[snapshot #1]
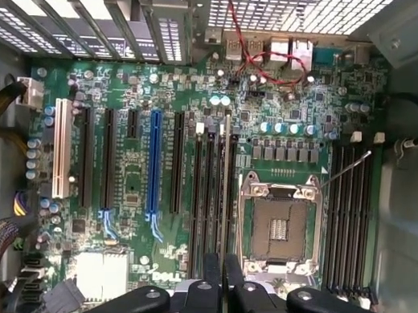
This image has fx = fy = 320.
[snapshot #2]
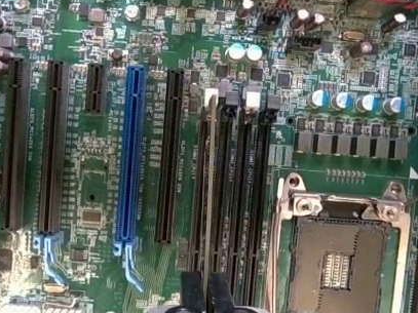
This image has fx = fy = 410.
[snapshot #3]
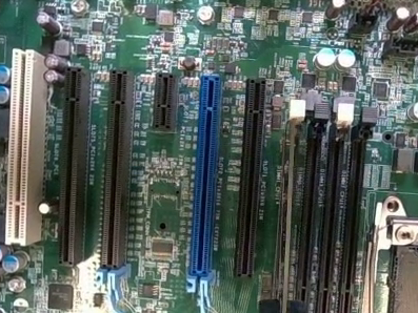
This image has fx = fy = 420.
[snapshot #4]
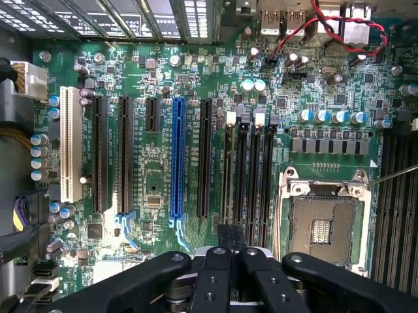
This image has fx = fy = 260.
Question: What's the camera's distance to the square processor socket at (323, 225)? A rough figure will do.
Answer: 20 centimeters.

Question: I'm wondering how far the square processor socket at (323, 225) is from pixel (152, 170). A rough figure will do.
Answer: 14 centimeters.

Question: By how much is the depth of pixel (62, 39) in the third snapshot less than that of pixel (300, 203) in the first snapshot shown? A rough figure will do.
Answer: 9 centimeters.

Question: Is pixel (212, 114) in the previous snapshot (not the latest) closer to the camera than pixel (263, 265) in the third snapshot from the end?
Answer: Yes.

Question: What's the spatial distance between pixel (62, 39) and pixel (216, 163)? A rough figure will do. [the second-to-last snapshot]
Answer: 9 centimeters.

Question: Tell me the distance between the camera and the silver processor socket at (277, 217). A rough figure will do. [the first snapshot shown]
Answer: 29 centimeters.

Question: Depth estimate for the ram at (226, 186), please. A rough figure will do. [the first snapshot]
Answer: 28 centimeters.

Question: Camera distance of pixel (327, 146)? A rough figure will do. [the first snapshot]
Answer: 29 centimeters.

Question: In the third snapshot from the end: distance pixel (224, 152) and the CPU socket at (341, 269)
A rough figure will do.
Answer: 9 centimeters.

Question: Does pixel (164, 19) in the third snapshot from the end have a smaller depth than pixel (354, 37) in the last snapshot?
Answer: No.

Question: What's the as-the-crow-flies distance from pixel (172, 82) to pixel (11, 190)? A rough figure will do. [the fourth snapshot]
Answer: 14 centimeters.

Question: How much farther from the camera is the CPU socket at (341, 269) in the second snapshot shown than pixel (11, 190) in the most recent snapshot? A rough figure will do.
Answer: 4 centimeters.

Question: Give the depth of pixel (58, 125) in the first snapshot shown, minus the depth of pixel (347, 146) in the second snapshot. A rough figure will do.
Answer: 4 centimeters.

